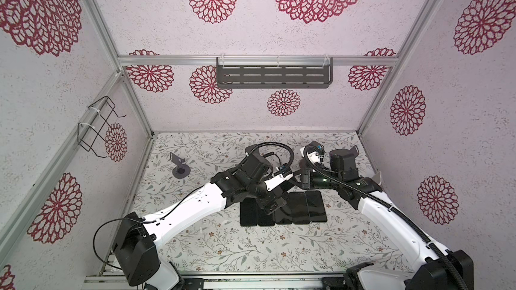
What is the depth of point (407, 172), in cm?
93.3
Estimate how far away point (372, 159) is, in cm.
118.3
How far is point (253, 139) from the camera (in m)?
1.220
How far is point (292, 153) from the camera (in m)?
0.598
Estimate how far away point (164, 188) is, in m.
1.015
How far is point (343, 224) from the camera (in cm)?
91.1
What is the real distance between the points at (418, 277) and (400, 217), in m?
0.116
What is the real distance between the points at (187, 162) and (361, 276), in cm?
83.8
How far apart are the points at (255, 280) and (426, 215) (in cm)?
68.4
